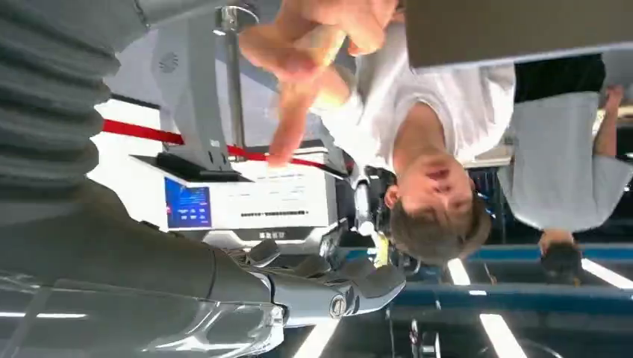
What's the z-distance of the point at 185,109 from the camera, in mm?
1299 mm from the camera.

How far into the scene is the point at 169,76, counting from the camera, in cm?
Maybe 132 cm.

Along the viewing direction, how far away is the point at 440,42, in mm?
Around 216 mm.

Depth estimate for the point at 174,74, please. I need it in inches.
That's 51 in.

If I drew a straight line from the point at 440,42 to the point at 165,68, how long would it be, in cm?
Around 137 cm, point to point.

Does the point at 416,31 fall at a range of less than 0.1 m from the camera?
No

